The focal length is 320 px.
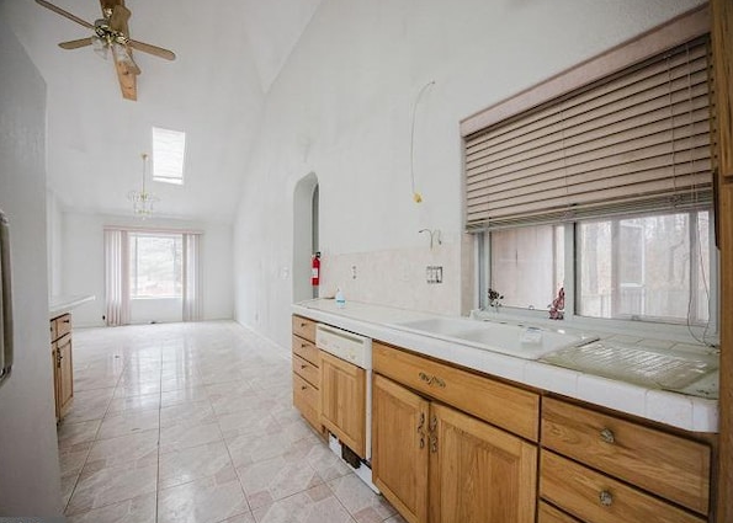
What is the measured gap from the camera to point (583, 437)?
83cm

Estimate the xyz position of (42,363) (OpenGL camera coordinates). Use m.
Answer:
(-1.23, -0.39, -1.24)

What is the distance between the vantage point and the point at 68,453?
2089mm

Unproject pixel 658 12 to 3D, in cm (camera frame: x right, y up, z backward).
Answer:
(102, 86, -113)

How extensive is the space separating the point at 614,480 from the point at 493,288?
1.12m

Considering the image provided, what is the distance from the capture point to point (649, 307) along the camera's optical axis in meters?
1.28

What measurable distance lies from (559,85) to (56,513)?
2.71m

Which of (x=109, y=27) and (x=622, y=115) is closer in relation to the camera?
(x=622, y=115)

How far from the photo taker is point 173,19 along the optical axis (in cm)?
399

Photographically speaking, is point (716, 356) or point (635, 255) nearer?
point (716, 356)

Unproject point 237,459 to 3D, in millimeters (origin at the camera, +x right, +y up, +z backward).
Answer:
(-816, -1258, -2040)

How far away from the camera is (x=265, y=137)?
5333 mm

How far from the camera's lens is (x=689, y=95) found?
1.08 m

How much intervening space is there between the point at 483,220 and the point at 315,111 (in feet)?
8.43

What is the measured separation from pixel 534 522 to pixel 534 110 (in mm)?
1626

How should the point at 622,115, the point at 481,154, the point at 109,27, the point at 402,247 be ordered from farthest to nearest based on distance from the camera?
the point at 109,27 → the point at 402,247 → the point at 481,154 → the point at 622,115

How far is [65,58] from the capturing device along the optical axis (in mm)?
4151

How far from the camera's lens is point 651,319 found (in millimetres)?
1262

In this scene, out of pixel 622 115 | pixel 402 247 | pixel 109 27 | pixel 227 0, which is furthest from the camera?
pixel 227 0

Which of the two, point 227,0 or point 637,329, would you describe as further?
point 227,0

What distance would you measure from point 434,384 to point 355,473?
1.04 meters

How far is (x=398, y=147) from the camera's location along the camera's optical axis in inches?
92.3

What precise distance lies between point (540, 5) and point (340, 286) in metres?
2.40
